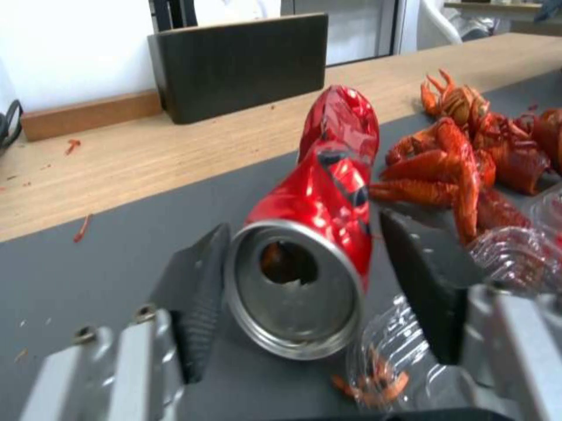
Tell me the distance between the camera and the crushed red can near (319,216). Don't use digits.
Nine centimetres

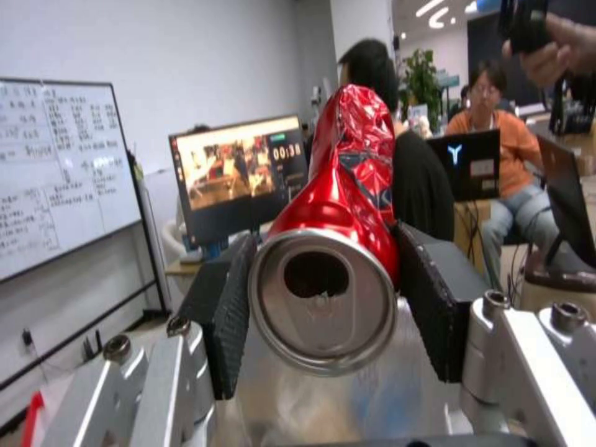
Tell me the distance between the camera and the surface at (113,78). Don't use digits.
Two hundred forty-nine centimetres

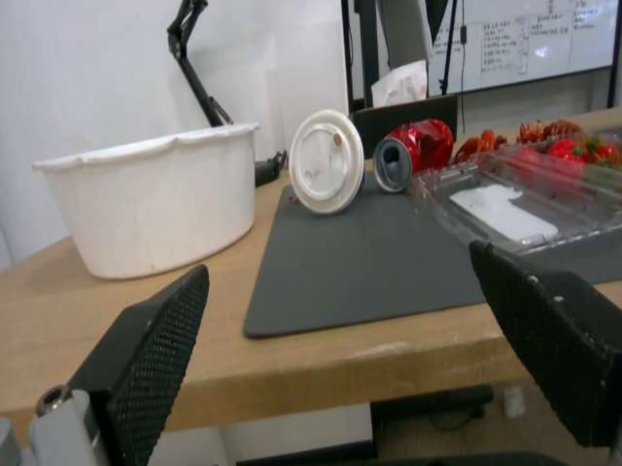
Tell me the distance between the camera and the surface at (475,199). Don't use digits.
Thirty-two centimetres

